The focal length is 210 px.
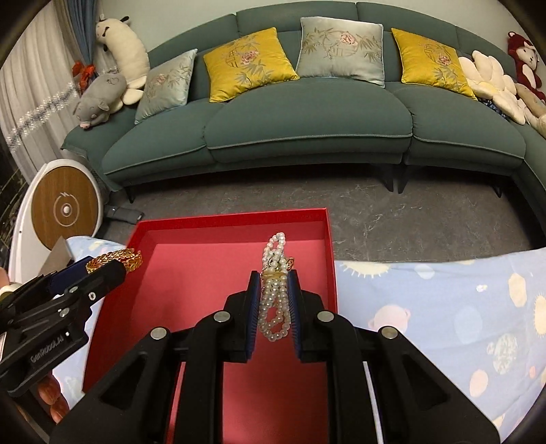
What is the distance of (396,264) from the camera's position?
0.633 ft

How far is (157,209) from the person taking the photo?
102.3cm

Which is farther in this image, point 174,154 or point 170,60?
point 170,60

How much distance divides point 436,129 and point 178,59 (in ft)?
4.260

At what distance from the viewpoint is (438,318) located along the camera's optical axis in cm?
14.2

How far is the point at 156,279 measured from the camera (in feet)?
0.774

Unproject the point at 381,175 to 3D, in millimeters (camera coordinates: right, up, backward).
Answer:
(501, 213, -863)

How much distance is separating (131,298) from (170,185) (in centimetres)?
108.3

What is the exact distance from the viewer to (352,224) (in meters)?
0.726

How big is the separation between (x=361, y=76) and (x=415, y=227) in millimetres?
680

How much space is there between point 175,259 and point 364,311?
0.756 ft

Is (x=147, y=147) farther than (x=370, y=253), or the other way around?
(x=147, y=147)

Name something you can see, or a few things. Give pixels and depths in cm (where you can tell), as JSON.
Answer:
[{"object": "red box", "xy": [239, 219], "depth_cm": 22.3}, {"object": "pearl bracelet", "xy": [273, 301]}]

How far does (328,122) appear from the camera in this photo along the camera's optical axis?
0.566 meters

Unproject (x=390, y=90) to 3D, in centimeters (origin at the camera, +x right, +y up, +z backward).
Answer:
(47.8, 53.3, -63.3)

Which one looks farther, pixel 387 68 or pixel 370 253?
pixel 387 68

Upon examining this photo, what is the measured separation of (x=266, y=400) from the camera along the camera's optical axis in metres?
0.132

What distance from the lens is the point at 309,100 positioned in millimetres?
612
